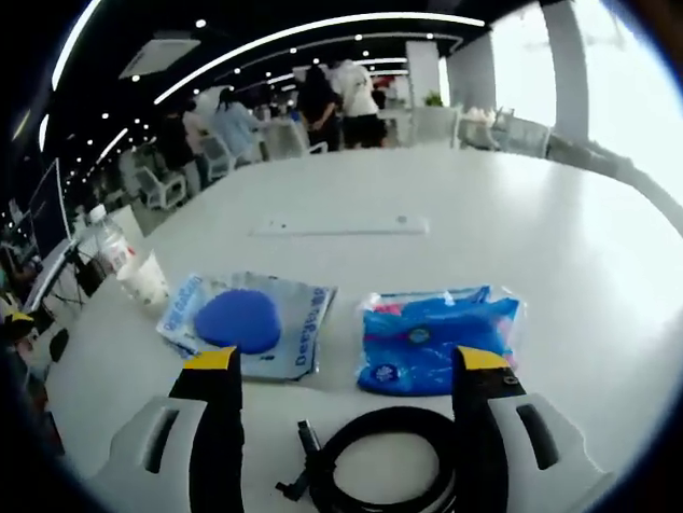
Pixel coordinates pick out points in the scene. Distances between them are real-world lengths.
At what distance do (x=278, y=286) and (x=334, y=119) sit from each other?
7.878 ft

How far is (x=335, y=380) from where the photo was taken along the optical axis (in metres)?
0.16

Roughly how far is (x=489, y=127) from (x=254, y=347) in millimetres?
3008

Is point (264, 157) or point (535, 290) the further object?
point (264, 157)

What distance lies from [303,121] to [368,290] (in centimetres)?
242.8

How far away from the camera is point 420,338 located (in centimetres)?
16.0

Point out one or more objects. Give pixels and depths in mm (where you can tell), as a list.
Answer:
- cable [384,462]
- cup [144,280]
- blue packet [437,337]: 158 mm
- bag [302,334]: 185 mm
- long white strip [340,226]: 353 mm

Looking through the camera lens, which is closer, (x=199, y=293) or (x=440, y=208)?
(x=199, y=293)

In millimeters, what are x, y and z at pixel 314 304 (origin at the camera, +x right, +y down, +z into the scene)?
(-26, 45, 210)

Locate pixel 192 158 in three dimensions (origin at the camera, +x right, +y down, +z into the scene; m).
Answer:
(-1.755, -1.131, 2.084)

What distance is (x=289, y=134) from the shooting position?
1.90m

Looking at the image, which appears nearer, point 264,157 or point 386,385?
point 386,385

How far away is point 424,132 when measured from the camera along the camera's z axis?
1.62 metres

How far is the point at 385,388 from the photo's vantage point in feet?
0.48

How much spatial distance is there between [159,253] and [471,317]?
560mm

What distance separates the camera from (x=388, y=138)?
242.5 centimetres

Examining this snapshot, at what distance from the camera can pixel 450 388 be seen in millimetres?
134

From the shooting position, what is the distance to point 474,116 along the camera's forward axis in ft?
6.96
